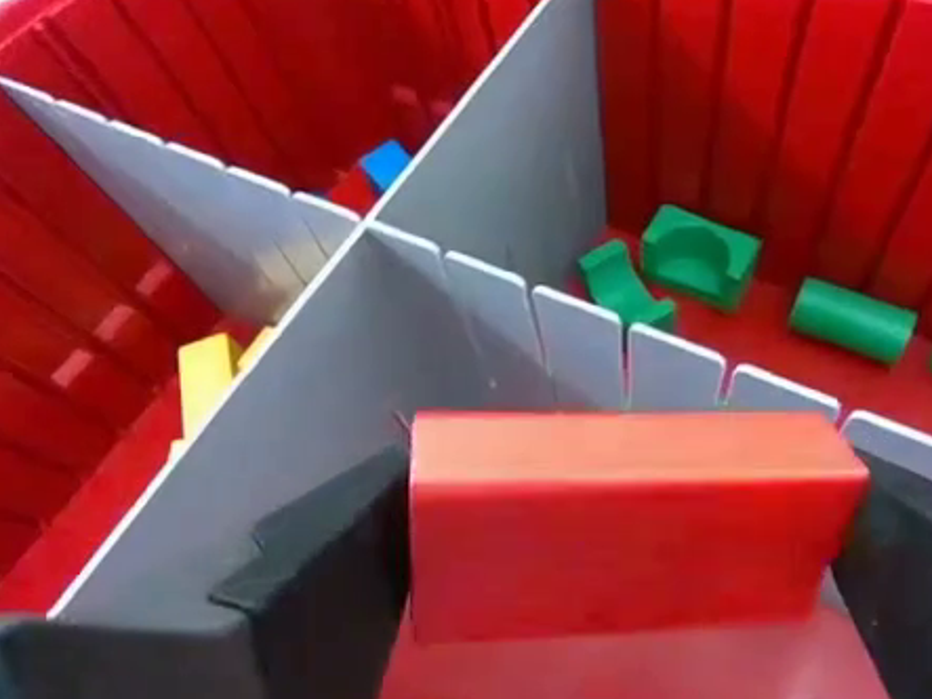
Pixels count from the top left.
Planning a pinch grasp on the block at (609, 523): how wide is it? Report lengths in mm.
31
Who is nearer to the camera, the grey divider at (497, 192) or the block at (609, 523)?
block
